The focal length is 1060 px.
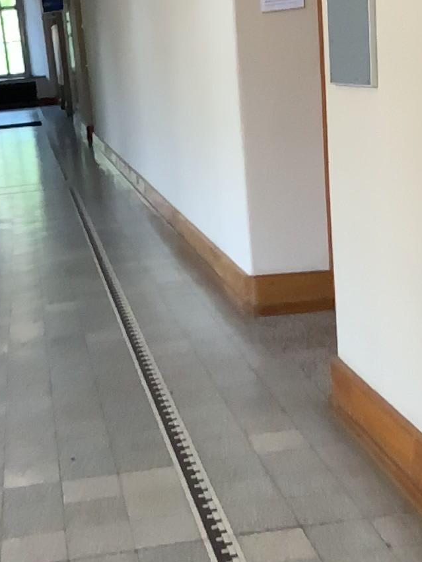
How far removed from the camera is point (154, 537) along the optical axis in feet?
10.3

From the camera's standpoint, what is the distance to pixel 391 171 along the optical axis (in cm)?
322

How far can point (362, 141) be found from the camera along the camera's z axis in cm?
346

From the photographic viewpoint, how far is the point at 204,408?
4.20 meters

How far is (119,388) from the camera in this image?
4517 millimetres

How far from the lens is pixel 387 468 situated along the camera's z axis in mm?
3401

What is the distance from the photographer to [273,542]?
3044 millimetres
